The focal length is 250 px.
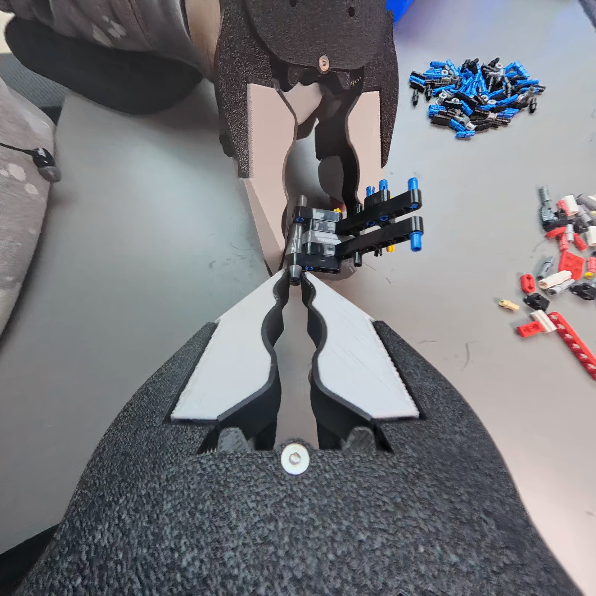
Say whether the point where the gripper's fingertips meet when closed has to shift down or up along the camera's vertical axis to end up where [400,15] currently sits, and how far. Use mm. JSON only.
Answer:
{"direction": "up", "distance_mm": 299}

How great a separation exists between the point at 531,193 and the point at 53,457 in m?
0.408

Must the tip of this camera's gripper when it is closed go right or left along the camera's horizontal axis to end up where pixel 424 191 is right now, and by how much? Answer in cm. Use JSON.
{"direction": "right", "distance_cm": 11.1}

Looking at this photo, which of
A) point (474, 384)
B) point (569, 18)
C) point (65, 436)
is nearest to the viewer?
point (65, 436)

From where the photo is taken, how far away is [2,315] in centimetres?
15.8

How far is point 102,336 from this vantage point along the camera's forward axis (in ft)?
0.552

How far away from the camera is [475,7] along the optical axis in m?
0.301

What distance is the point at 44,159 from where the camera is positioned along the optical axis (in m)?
0.178

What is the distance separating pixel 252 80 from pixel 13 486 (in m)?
0.252

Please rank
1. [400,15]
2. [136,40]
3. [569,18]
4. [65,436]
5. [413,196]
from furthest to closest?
[569,18] > [400,15] > [136,40] > [65,436] > [413,196]

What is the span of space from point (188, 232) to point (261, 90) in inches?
4.41

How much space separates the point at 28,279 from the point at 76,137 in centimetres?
12.9

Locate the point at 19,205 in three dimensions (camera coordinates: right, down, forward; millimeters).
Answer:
(-185, -62, 166)

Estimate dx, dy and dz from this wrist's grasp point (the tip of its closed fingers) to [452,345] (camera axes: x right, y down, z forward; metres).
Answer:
(0.112, 0.049, 0.029)

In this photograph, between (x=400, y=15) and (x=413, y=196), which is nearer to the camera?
(x=413, y=196)

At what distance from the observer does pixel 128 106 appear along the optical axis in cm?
21.9

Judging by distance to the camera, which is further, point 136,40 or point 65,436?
point 136,40

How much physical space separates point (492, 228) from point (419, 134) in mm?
111

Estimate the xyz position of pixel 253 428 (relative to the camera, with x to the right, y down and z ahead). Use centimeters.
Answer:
(-1.3, 3.7, 7.2)

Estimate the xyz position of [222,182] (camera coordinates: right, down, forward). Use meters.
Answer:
(-0.063, -0.097, 0.209)

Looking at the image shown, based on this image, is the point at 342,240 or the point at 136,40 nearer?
the point at 342,240

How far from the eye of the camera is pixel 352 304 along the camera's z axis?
0.345ft

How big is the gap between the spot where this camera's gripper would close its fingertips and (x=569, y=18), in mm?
491

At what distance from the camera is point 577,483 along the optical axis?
161 millimetres

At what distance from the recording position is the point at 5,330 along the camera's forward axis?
16.5 cm

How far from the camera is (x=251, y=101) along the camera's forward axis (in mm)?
119

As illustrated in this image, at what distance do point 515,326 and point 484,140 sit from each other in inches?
7.15
